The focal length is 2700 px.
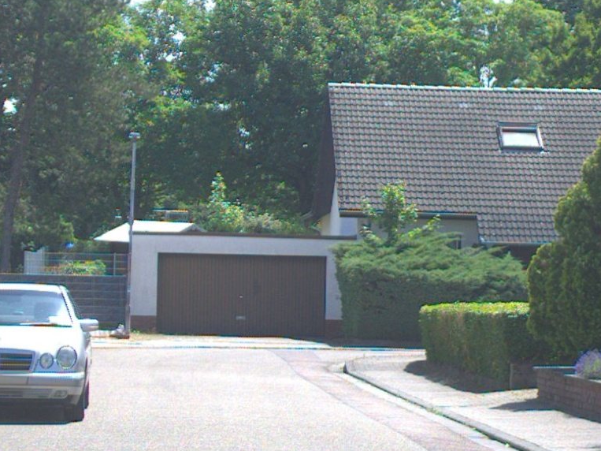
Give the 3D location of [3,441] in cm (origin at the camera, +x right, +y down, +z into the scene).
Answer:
(-255, 184, 2313)

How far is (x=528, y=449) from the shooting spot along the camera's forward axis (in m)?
25.0

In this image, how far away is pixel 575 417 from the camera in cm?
3058

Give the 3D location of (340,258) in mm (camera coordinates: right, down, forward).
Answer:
(1055, 866, 71369)

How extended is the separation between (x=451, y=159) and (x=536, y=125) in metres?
3.53

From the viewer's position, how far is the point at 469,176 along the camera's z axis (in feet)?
234

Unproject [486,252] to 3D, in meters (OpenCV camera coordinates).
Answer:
(4.63, 0.67, 67.42)

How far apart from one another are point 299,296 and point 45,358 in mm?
43309

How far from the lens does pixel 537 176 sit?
71.4 metres

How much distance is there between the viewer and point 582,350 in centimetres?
3987

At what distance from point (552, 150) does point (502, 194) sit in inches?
113

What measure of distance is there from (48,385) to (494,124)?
154 feet

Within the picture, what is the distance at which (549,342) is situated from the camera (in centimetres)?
3964

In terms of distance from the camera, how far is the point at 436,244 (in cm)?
6643

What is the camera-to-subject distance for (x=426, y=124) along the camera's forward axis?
242ft

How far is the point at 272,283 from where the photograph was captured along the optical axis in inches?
2808
